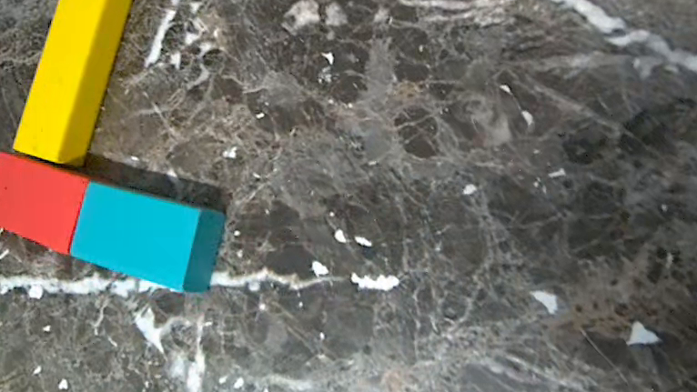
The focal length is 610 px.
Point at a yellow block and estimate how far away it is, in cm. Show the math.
Pixel: (78, 55)
Endpoints: (44, 45), (113, 66)
Span in the image = sqrt((113 - 44)^2 + (66 - 45)^2) = 72 px
True span ≈ 3.3 cm
Distance = focal length * true span / span in the image = 610 * 3.3 / 72 = 28.0 cm
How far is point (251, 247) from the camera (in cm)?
23.3
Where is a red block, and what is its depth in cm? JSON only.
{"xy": [33, 199], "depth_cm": 26.1}
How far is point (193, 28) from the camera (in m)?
0.27
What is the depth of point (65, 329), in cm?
25.9
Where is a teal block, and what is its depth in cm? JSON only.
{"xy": [145, 234], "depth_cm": 23.4}
